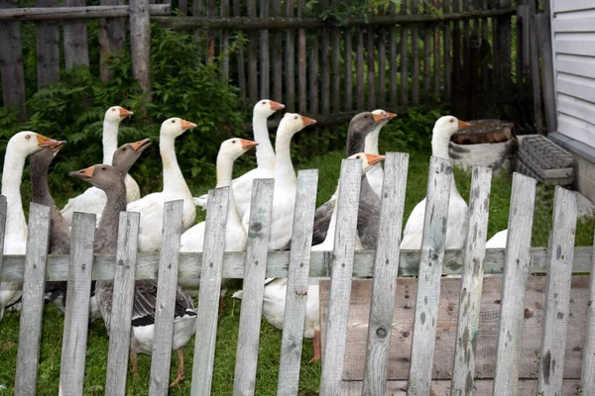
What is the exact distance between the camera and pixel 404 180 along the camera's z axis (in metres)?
4.27

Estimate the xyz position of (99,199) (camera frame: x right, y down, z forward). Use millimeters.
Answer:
(-1805, 14, 8102)

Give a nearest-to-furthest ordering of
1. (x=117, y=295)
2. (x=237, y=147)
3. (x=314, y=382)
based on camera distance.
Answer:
(x=117, y=295), (x=314, y=382), (x=237, y=147)

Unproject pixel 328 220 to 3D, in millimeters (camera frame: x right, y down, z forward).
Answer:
(246, 175, 6984)

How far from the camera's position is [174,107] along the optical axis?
1082 cm

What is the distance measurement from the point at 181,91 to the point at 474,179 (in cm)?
711

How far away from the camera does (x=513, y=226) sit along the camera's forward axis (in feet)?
14.1

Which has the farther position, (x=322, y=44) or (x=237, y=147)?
(x=322, y=44)

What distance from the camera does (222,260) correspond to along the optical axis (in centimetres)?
423

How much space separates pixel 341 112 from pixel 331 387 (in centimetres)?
870

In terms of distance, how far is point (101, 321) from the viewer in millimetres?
6879

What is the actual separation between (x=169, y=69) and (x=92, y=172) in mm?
4583

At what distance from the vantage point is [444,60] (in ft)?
44.3

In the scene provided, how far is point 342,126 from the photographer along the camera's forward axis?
41.9 ft

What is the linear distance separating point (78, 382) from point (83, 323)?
0.30 meters

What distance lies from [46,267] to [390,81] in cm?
950

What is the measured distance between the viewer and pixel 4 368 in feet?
19.4

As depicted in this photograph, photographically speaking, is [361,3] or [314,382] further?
[361,3]

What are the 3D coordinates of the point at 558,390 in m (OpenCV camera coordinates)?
(1.31, 0.96, 4.44)

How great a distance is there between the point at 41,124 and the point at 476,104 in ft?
21.0

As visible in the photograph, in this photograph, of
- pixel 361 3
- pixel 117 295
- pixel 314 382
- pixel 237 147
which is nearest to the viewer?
pixel 117 295

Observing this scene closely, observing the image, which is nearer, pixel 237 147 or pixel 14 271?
pixel 14 271

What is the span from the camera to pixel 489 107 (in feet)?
43.2
